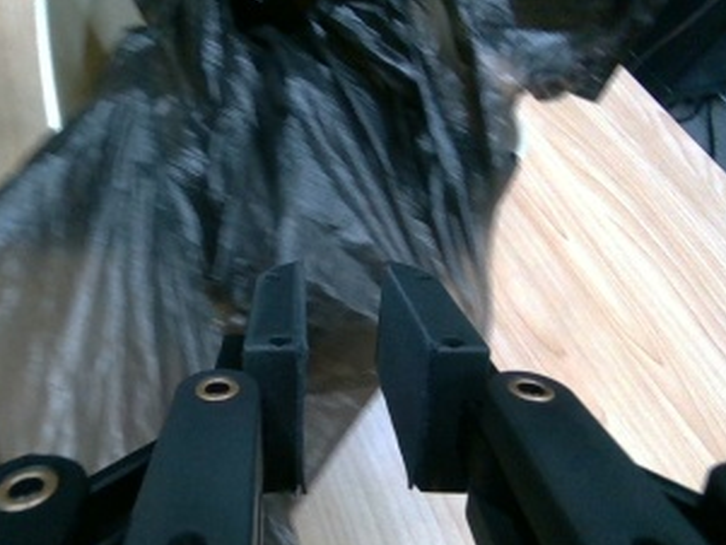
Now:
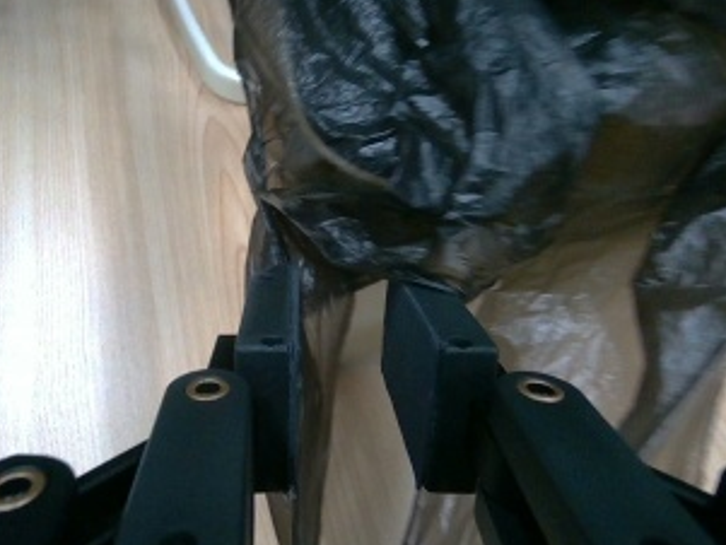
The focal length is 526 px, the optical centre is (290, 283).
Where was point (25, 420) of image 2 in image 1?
out of view
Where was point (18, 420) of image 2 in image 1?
out of view
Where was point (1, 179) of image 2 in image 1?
out of view
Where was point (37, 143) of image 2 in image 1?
out of view
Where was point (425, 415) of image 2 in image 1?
on the gripper
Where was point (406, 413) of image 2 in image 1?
on the gripper
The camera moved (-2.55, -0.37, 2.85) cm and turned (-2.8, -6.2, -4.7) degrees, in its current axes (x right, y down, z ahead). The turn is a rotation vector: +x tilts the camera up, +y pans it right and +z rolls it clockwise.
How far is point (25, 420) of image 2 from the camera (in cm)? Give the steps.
In image 1: out of view, so can't triangulate
Estimated depth ≈ 21.9 cm
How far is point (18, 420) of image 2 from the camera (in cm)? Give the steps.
In image 1: out of view, so can't triangulate
Estimated depth ≈ 21.9 cm
